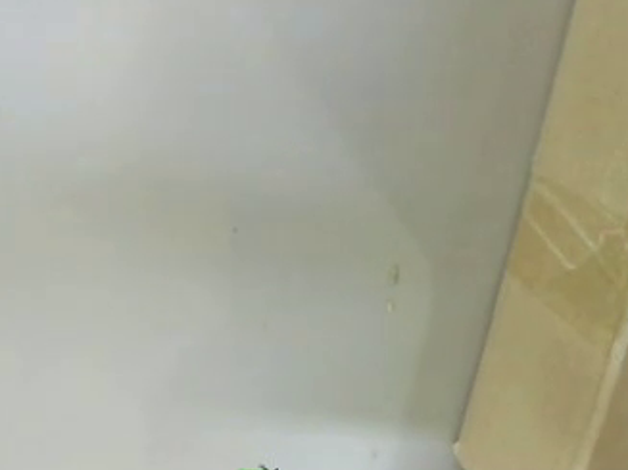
### What depth does the camera see the spot at pixel (300, 93) at?
285 mm

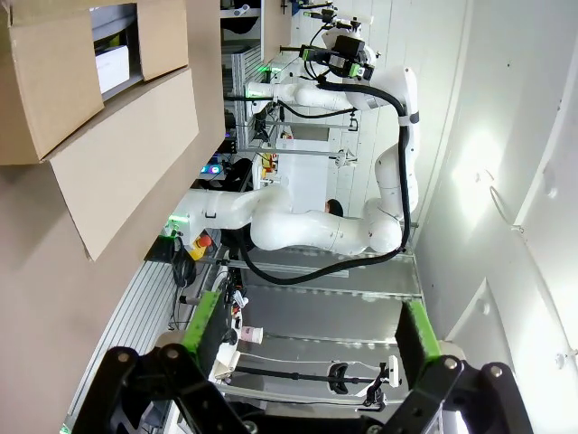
### What depth does the camera see the spot at pixel (390, 53) at?
2620 mm

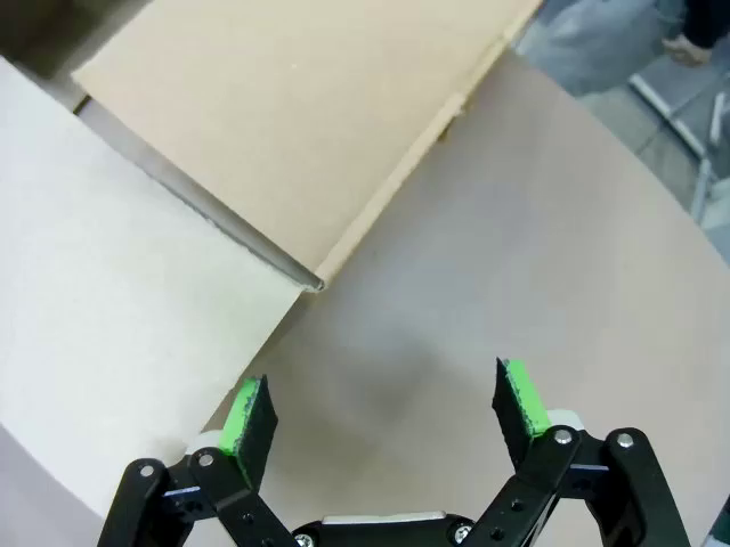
### What depth does the camera see the spot at pixel (703, 270) at?
279 mm

